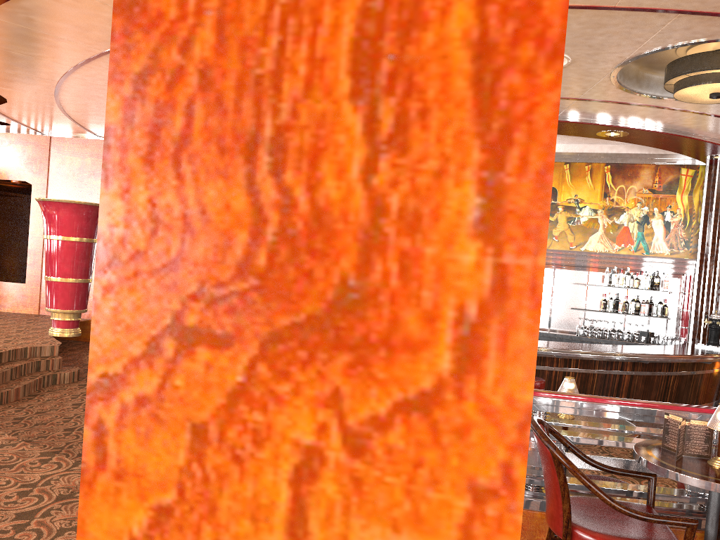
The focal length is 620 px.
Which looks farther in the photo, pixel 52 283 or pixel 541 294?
pixel 52 283

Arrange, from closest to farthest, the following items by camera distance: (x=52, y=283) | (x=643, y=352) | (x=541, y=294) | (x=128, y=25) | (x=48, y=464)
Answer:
1. (x=541, y=294)
2. (x=128, y=25)
3. (x=52, y=283)
4. (x=48, y=464)
5. (x=643, y=352)

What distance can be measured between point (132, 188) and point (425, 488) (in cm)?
31

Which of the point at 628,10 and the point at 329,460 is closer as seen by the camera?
the point at 329,460

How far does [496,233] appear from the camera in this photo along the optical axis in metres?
0.43

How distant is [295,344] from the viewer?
1.50ft

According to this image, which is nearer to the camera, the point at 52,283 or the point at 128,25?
the point at 128,25

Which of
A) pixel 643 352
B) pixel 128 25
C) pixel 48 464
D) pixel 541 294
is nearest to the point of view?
pixel 541 294

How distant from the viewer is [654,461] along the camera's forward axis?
2506 millimetres

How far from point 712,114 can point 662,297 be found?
11.4 ft

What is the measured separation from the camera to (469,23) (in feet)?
1.40

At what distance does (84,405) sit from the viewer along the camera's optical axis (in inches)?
269

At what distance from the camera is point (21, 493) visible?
3.42 meters

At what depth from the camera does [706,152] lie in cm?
787

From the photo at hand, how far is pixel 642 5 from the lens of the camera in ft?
13.1

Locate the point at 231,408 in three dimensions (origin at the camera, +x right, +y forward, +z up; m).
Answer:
(-0.10, 0.47, -0.10)

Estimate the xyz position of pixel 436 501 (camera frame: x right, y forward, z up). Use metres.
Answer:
(0.05, 0.44, -0.16)

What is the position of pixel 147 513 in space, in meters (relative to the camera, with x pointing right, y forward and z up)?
(-0.16, 0.48, -0.18)

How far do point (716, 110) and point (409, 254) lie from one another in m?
6.98

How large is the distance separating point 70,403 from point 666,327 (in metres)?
8.01

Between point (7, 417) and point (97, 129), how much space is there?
5.63 metres

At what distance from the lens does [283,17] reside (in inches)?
17.9

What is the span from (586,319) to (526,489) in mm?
6812
